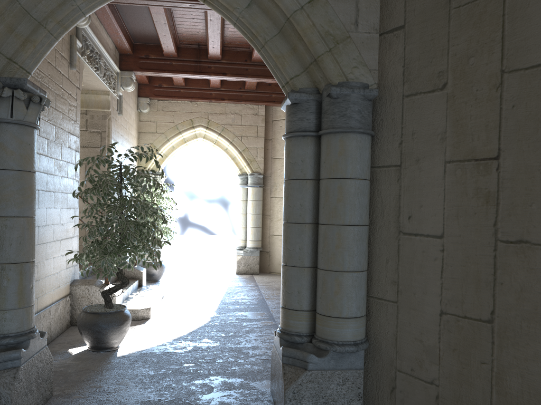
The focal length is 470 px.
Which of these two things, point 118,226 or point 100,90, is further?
point 100,90

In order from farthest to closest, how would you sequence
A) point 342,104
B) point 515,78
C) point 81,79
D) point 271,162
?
point 271,162
point 81,79
point 342,104
point 515,78

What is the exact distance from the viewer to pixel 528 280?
1.81 m

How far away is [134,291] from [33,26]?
3.71 meters

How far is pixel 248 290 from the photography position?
6.52 m

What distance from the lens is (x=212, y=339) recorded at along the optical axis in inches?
158

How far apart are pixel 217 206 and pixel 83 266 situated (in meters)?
6.21

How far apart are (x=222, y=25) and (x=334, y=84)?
3.72 metres

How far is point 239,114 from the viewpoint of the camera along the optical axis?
26.4 feet

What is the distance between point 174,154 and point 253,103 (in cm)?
162

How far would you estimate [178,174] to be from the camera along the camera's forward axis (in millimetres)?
9788

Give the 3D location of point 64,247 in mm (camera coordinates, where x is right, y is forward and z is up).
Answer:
(-1826, 4142, -207)

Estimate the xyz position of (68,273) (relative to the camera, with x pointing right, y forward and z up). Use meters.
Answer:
(-1.85, 4.29, -0.45)

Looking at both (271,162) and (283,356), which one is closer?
(283,356)

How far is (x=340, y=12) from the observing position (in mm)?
2315

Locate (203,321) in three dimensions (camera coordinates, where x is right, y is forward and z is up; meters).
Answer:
(-0.66, 4.65, -0.97)

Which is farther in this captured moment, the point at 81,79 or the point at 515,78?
the point at 81,79

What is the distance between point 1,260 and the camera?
2300mm

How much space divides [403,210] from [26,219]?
1891mm

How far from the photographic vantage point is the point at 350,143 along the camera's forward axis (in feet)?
7.58

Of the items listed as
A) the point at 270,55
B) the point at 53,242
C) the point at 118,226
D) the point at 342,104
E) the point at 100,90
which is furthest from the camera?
the point at 100,90

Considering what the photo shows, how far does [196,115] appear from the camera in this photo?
7.96 metres

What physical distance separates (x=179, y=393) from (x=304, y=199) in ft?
4.64
